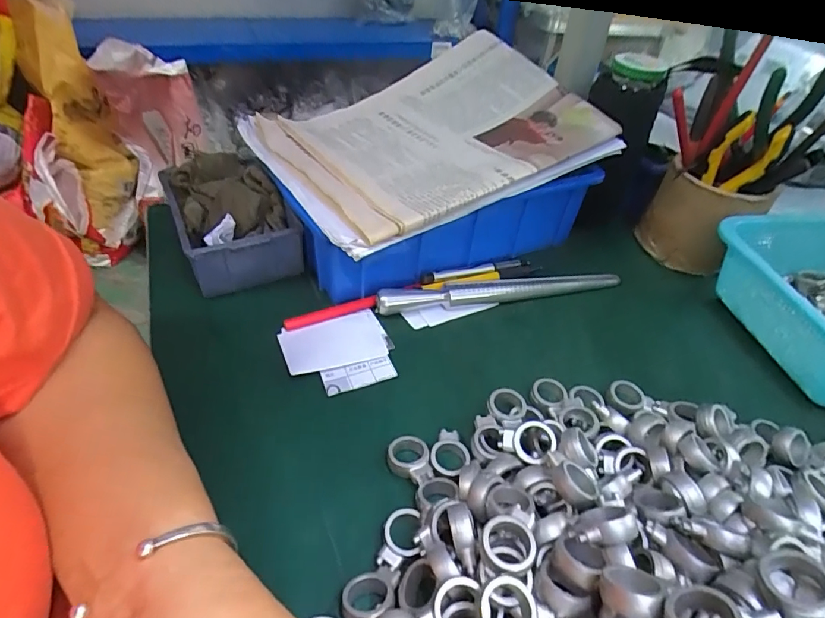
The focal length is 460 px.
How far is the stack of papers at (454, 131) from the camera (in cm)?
41.5
